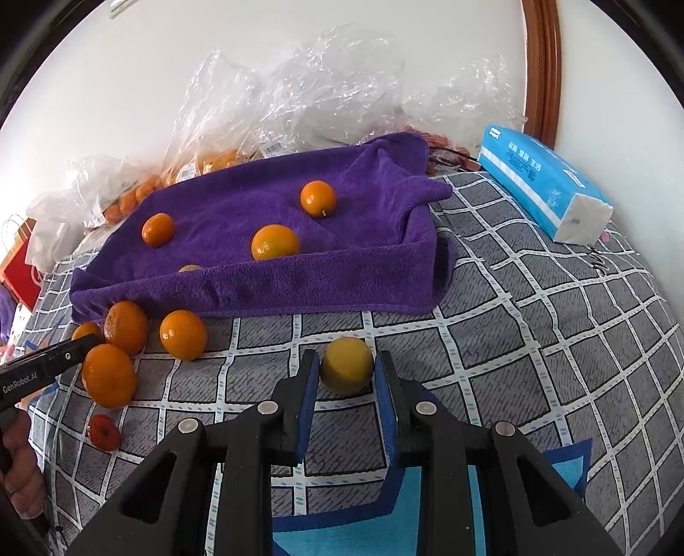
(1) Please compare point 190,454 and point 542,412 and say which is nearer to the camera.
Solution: point 190,454
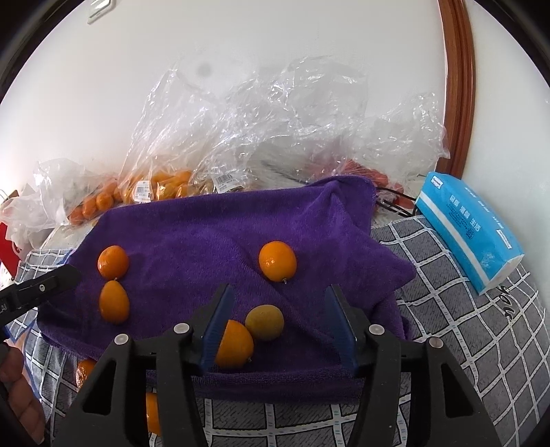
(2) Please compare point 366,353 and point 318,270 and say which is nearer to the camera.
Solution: point 366,353
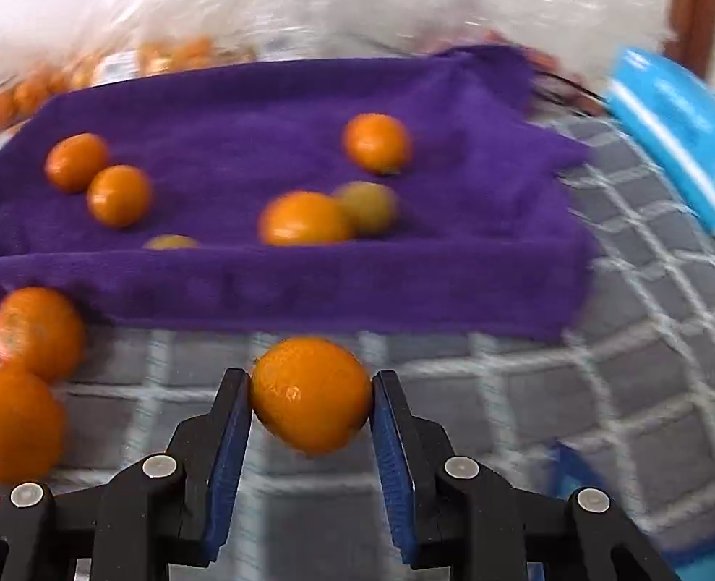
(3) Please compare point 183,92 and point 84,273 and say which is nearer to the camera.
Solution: point 84,273
